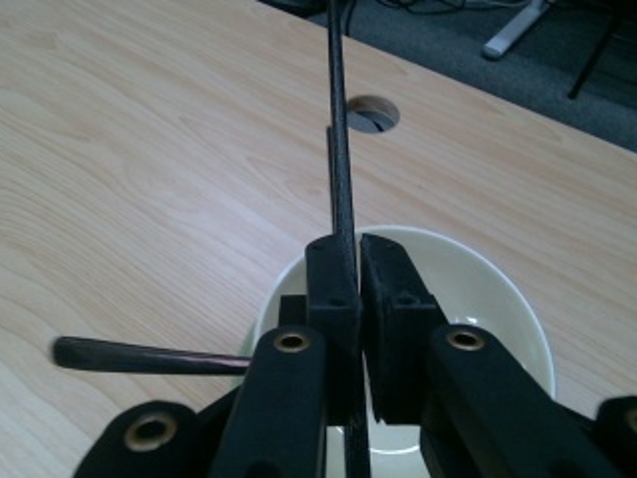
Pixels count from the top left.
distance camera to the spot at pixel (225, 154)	0.334 m
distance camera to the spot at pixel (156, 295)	0.266 m
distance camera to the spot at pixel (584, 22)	1.621 m
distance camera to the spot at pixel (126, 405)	0.229 m
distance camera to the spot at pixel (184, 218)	0.299 m
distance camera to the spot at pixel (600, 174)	0.329 m
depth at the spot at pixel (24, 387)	0.232 m
